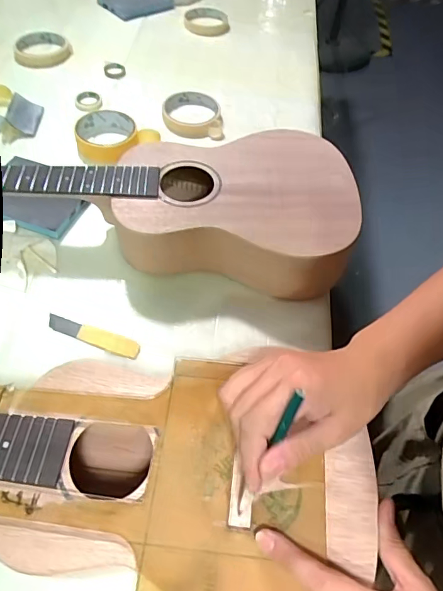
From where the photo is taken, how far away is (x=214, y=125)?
656 mm

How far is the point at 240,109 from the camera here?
701 millimetres

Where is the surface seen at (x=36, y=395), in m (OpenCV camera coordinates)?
(-0.142, 0.077, 0.347)

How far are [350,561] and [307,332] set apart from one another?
237mm

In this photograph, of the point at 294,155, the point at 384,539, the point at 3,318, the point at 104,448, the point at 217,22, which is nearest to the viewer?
the point at 384,539

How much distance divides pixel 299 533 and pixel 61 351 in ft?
0.905

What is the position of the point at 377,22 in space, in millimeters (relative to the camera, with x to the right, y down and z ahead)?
(719, -1256, 2082)

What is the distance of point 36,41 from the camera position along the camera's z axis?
2.559 feet

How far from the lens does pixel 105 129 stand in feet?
2.159

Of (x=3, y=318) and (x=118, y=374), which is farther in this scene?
(x=3, y=318)

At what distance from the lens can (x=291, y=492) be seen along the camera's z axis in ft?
1.024

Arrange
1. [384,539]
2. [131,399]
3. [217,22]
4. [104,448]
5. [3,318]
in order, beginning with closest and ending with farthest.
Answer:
[384,539], [131,399], [104,448], [3,318], [217,22]

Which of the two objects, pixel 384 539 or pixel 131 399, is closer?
pixel 384 539

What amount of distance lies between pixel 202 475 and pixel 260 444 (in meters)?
0.069

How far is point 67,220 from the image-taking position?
54.0 centimetres

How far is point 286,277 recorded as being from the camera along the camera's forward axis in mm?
471

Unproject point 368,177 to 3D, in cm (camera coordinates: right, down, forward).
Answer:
(61.6, -49.4, 189.0)

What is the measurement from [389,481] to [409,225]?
168.2cm

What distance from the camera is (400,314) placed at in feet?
1.091

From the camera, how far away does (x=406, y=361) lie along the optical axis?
308 millimetres

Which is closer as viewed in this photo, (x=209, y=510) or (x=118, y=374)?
(x=209, y=510)

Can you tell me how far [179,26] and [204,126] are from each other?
32.5 centimetres

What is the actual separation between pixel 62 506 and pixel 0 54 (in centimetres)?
71.1
